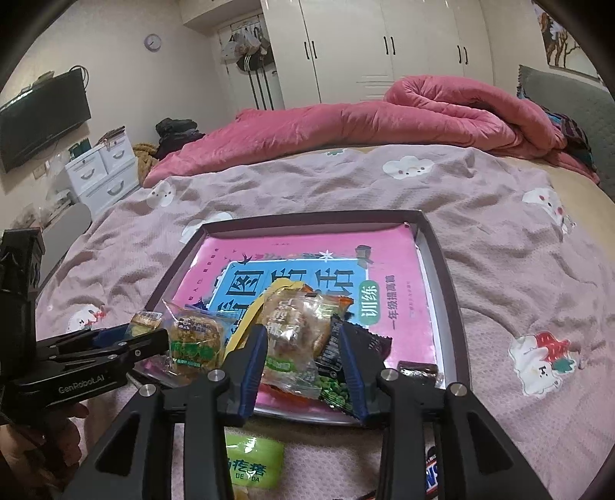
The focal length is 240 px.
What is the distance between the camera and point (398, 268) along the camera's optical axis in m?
0.229

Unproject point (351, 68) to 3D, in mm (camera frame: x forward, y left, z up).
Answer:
(1684, -462, 1999)

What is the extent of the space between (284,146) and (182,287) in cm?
49.5

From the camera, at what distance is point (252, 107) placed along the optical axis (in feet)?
8.750

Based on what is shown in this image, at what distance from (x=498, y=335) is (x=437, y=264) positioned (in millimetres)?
93

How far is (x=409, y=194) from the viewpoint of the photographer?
29.5 centimetres

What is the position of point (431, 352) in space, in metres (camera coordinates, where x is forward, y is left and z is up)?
(0.161, -0.101, -0.067)

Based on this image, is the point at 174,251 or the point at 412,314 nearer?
the point at 412,314

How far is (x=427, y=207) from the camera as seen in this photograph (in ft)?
0.918

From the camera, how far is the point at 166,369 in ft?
0.500

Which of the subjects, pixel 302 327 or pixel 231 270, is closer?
pixel 302 327

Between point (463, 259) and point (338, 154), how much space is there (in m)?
0.340

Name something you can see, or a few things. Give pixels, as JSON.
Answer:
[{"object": "clear-wrapped cake", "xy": [294, 331]}]

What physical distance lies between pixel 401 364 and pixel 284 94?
2.701 meters

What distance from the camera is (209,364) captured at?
15.7 centimetres

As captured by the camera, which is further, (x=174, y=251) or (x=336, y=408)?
(x=174, y=251)

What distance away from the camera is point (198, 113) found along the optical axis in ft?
6.952

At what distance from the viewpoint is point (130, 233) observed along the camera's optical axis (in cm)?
39.6
